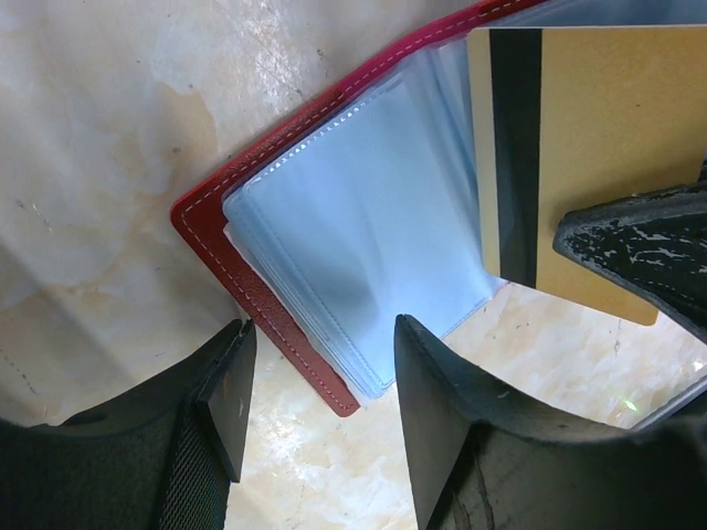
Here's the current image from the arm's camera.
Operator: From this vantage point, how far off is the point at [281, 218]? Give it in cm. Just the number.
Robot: 13.3
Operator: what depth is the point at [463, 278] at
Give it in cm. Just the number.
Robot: 17.1
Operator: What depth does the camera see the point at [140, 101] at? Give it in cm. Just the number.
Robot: 11.1
